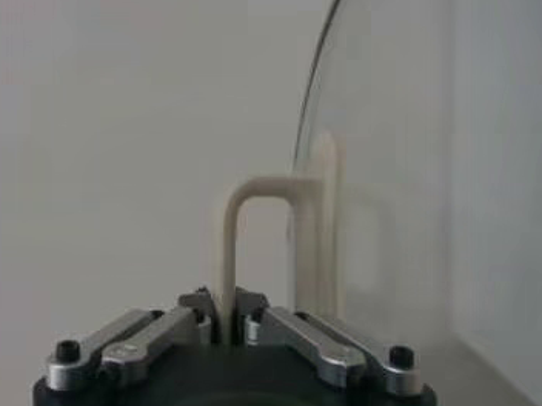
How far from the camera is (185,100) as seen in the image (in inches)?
22.52

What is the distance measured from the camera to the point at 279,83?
577 mm

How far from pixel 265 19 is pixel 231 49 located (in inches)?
2.01

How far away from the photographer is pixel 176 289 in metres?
0.61

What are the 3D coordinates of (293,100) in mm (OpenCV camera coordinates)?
(24, -117, 582)

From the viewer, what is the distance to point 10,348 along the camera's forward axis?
602 mm

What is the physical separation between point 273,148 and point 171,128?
0.12 m

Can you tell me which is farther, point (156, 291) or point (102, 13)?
point (156, 291)

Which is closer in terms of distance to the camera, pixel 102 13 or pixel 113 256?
pixel 102 13

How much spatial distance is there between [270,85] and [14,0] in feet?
1.03

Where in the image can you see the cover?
[507,149]

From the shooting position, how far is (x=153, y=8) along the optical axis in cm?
55.3

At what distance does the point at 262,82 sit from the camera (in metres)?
0.58

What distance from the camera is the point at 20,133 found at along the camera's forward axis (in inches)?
22.12

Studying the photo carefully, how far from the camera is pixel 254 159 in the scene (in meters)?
0.59

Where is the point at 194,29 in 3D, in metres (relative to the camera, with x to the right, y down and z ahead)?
(-0.087, -0.197, 0.561)

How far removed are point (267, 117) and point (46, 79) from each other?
261 mm
